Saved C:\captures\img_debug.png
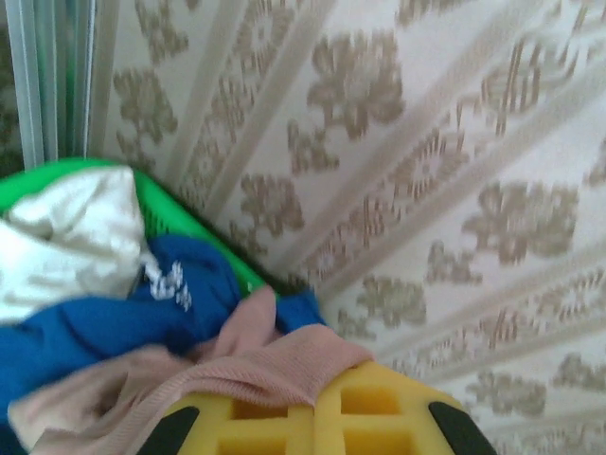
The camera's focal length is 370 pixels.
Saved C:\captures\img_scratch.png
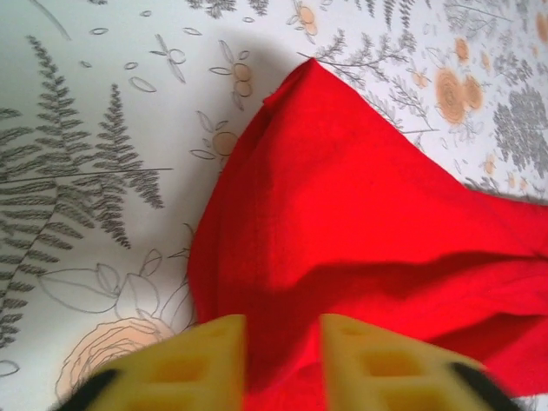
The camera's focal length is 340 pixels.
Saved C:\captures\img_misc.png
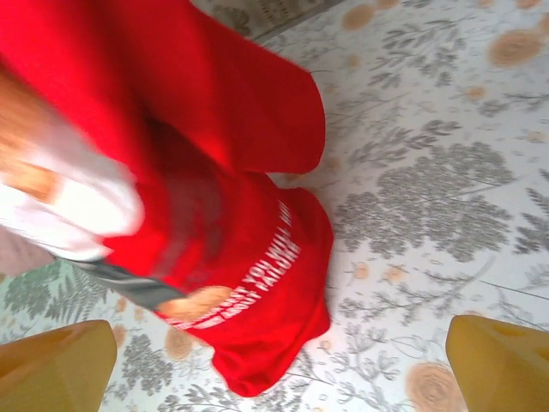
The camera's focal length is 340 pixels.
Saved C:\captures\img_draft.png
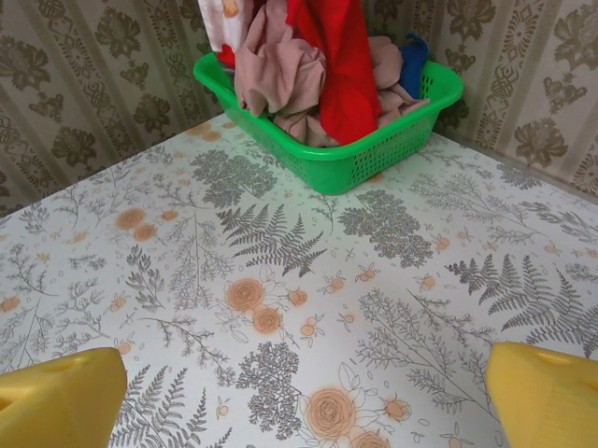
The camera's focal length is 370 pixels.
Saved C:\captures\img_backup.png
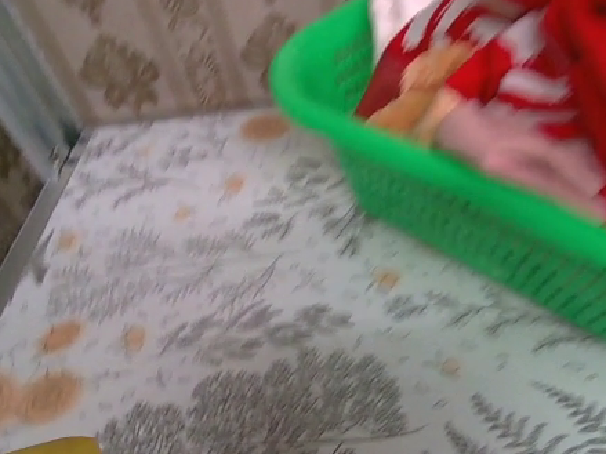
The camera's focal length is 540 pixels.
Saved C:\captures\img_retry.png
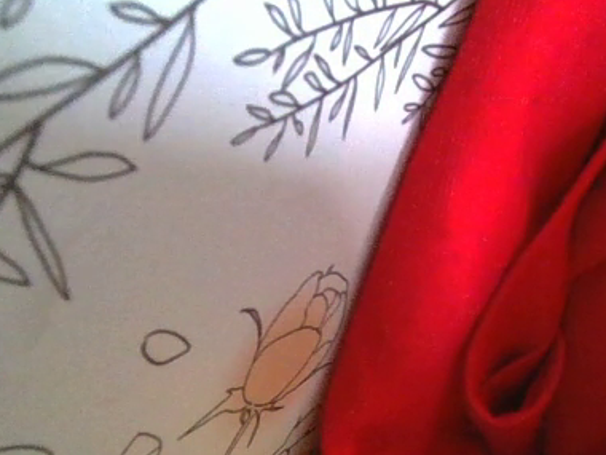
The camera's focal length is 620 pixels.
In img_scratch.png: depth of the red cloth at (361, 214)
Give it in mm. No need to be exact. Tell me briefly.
182 millimeters or so.
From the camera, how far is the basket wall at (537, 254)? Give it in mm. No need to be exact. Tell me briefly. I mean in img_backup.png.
That's 230 millimeters.
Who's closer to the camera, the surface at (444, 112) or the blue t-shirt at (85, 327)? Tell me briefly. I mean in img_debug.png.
The surface at (444, 112), I think.
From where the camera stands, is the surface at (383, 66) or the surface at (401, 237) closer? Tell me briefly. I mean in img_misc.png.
That would be the surface at (401, 237).
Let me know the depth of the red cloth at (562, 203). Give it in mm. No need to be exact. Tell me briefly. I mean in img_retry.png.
The red cloth at (562, 203) sits about 94 millimeters away.
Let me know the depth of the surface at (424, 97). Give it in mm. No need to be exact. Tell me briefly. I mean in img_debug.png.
The depth is 222 millimeters.
